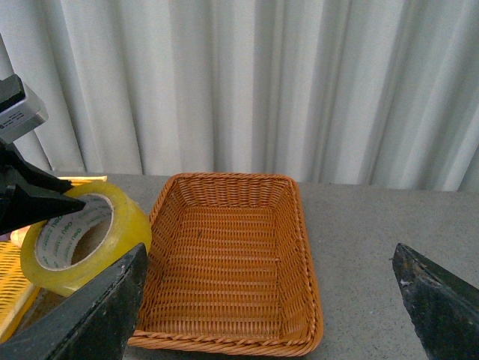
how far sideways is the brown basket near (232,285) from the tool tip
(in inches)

0.8 in to the left

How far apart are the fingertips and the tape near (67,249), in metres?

0.297 m

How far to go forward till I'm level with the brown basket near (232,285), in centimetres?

21.6 cm

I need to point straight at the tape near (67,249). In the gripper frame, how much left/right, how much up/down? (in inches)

7.7 in to the left and 6.0 in down

